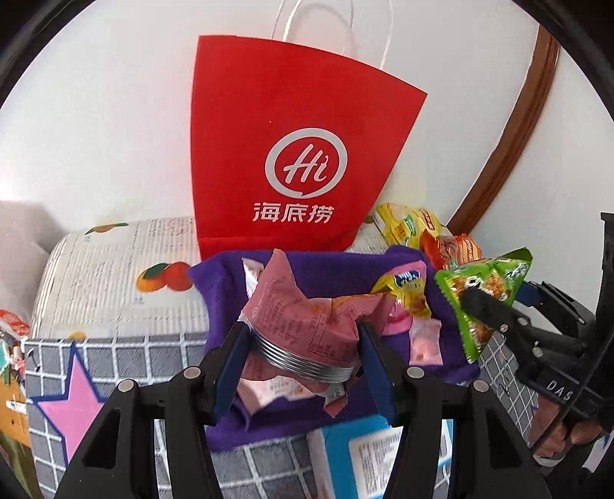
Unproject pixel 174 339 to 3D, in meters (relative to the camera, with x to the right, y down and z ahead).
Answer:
(-0.141, 0.080, 0.224)

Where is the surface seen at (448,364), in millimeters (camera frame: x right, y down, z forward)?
(205, 138, 265)

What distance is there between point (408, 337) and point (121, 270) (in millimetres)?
413

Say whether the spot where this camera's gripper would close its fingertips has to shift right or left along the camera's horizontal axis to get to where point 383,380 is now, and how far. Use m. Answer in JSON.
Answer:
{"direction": "right", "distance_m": 0.030}

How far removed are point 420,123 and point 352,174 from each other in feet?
0.811

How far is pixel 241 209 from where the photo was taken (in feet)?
0.812

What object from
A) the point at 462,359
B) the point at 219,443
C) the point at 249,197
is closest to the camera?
the point at 219,443

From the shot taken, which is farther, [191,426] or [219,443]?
[219,443]

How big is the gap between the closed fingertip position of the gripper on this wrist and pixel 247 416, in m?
0.104

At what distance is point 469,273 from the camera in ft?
0.429

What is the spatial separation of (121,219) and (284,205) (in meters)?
0.284

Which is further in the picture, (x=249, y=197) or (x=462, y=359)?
(x=462, y=359)

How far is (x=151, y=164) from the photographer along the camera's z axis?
262 mm

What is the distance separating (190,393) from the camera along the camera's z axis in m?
0.063

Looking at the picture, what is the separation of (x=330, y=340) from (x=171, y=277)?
0.254m

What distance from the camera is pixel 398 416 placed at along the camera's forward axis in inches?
2.38

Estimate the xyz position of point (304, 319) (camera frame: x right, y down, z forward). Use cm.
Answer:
(0.1, 2.4, 10.6)

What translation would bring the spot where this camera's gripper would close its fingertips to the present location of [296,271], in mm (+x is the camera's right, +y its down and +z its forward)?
(-7, -29, 176)

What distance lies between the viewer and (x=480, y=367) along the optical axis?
0.944 feet

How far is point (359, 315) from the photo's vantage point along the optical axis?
0.118 metres

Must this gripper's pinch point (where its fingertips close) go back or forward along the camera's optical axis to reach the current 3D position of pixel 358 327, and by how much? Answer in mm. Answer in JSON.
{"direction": "back", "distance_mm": 21}

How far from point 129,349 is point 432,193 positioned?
0.660 meters

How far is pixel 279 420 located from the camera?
18.2 cm

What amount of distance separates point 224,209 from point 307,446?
10.40 inches

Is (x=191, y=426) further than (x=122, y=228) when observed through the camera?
No

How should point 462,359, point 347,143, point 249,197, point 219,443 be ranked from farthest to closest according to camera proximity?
point 462,359 → point 249,197 → point 347,143 → point 219,443

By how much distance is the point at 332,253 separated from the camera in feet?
1.053
